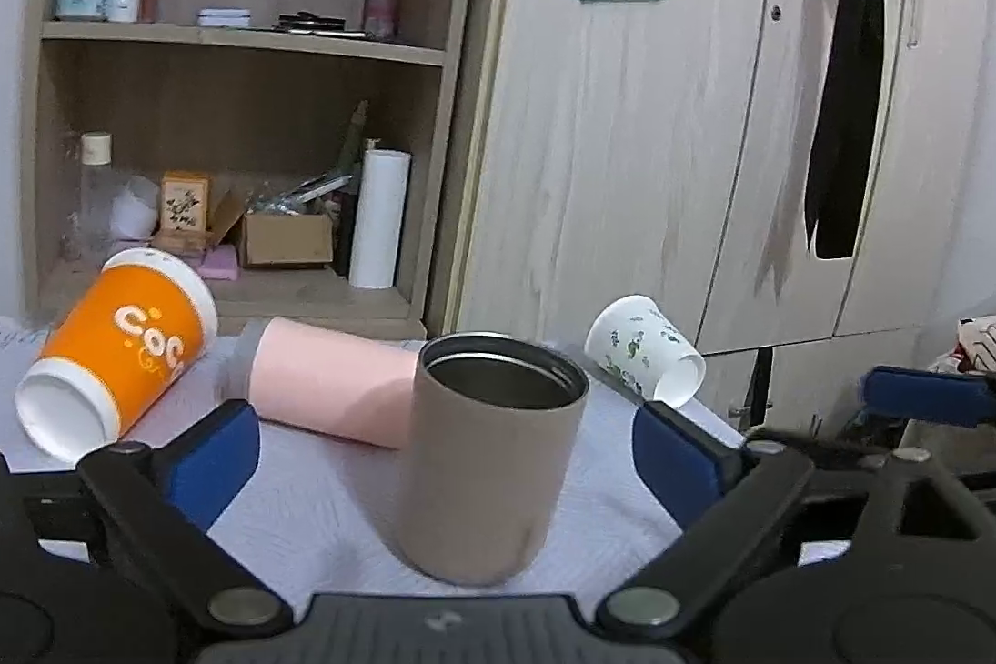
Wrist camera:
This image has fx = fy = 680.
**Judging sizes from this photo as if everything were the same distance away, would you overestimate or underestimate the size of the small white printed cup located at x=635, y=344 relative to the plain taupe cup located at x=513, y=438?**
underestimate

**Which way do you tap the orange cup located at x=145, y=319, left or right in this view, to open the gap between it and the wardrobe located at x=629, y=147?**
left

**At a constant speed, which of the small white printed cup located at x=635, y=344 or the plain taupe cup located at x=513, y=438 would the camera reach later if heading straight for it?**
the small white printed cup

**Say someone nudges the orange cup located at x=145, y=319 straight toward the middle of the picture. Would it slide right or left?**
right

